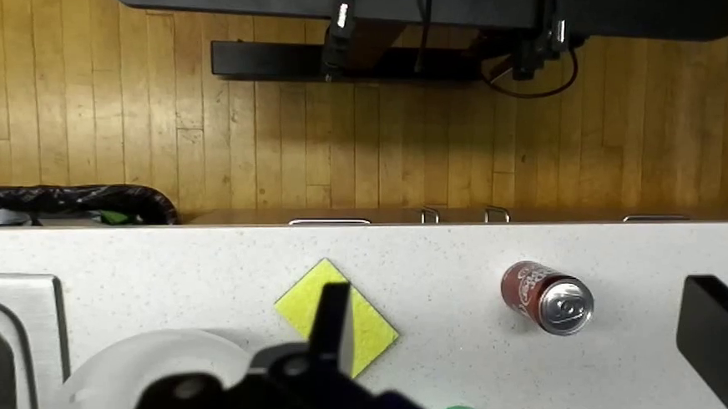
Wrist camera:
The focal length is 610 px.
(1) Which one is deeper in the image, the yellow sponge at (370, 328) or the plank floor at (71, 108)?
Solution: It's the plank floor.
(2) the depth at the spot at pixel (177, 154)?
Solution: Somewhere near 143.4 cm.
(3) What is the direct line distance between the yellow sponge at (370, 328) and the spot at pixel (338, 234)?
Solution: I'd say 10.2 cm.
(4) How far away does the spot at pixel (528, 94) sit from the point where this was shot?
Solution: Approximately 151.5 cm.
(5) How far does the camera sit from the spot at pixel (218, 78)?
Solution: Around 143.6 cm.
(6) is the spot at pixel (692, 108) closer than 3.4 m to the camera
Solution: yes
